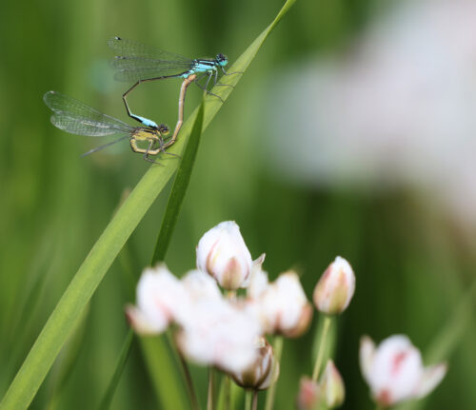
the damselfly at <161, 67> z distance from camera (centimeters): 18.9
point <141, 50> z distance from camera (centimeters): 19.0
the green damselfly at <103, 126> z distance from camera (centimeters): 17.0
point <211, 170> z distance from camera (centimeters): 22.9
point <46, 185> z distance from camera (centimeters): 24.4
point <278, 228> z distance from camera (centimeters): 23.0
